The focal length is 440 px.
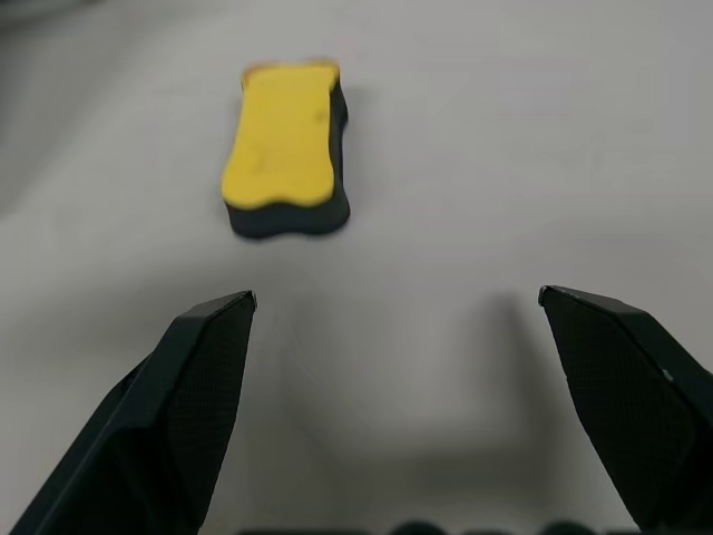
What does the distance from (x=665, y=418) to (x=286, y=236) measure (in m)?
0.107

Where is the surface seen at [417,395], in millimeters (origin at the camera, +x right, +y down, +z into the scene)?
(16, 32, 109)

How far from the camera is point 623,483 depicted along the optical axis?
73 mm

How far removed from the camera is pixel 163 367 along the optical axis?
66mm

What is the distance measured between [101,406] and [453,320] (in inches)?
3.35

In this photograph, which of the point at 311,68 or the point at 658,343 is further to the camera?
the point at 311,68

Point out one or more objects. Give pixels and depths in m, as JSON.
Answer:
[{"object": "eraser", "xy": [285, 146], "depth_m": 0.140}]

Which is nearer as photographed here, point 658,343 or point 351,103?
point 658,343

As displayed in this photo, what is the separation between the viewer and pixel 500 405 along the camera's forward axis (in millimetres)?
104

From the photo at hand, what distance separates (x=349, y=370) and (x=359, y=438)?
17 mm

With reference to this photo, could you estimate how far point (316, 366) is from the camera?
115 mm

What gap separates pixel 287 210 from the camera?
13.2 cm

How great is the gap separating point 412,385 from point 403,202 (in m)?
0.062

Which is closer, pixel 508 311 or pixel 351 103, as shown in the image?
pixel 508 311

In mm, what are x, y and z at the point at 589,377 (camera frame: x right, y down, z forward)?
(46, 21, 84)

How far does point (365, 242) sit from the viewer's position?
0.453 ft

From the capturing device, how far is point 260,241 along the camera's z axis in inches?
5.58

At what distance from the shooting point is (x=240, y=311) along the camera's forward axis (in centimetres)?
9.3
